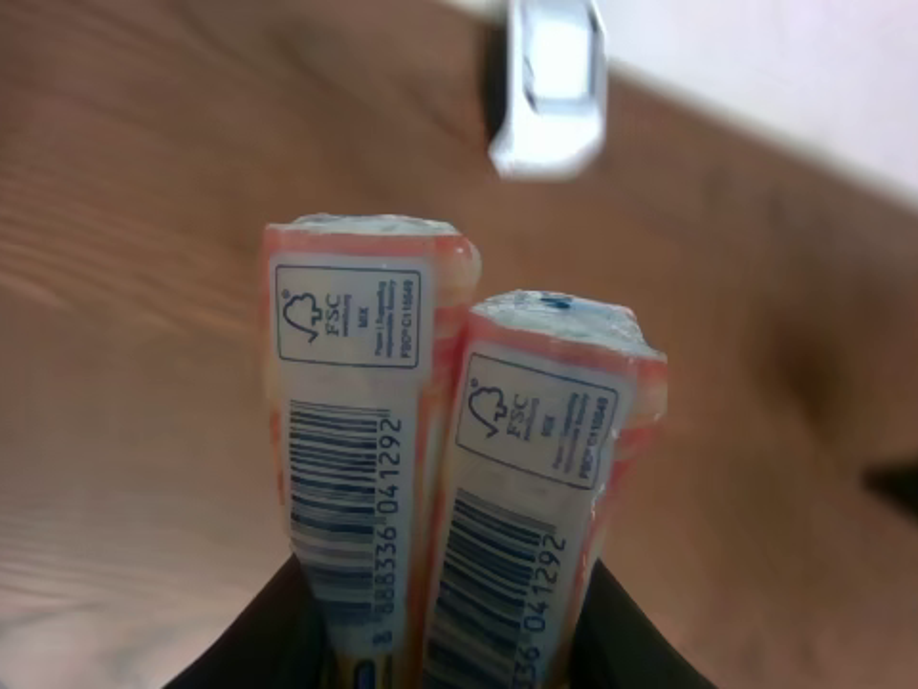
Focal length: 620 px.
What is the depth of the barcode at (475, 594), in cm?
7.0
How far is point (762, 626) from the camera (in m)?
0.590
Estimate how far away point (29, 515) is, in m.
0.391
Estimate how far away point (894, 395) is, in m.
0.716
